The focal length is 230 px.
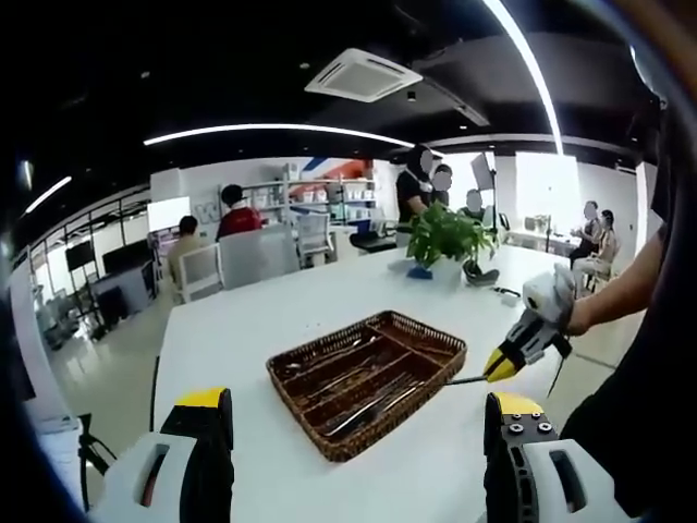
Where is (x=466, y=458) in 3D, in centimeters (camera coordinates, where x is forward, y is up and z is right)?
(23.5, -26.2, 15.5)

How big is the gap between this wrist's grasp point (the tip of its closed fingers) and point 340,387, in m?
0.322

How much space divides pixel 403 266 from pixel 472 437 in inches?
38.36

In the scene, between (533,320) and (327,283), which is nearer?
(533,320)

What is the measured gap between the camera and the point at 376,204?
526.9cm

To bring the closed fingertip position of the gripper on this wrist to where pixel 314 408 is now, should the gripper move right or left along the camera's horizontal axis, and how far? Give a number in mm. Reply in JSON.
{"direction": "left", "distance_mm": 72}

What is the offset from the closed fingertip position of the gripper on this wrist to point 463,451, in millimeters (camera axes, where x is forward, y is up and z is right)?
(123, -206, 156)

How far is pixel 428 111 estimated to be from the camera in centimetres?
303.2

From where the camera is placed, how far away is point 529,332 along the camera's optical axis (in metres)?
0.277

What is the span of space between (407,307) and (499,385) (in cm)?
40.8

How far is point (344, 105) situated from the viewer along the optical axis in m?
2.788

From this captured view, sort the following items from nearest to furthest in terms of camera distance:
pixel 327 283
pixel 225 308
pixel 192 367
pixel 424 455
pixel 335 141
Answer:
1. pixel 424 455
2. pixel 192 367
3. pixel 225 308
4. pixel 327 283
5. pixel 335 141

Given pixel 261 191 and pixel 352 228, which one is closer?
pixel 352 228

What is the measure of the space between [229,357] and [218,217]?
425.8 cm

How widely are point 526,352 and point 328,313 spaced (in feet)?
1.882

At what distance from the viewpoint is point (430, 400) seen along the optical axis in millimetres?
359

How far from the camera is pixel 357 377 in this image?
427 mm

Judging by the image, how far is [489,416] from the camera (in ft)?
0.272

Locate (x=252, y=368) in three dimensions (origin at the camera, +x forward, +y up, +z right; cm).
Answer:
(45.3, -20.2, -24.8)

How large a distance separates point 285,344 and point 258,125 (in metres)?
3.787

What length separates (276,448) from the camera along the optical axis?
0.263 meters

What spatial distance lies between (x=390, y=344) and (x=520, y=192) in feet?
16.464

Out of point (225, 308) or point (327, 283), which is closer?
point (225, 308)

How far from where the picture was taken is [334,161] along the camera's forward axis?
15.735 feet

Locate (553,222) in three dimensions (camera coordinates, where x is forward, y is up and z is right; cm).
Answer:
(257.7, 90.1, 302.7)

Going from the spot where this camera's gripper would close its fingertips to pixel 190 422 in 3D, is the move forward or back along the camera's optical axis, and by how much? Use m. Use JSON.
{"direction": "back", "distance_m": 0.065}

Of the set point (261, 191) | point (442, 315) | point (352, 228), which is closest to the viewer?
point (442, 315)
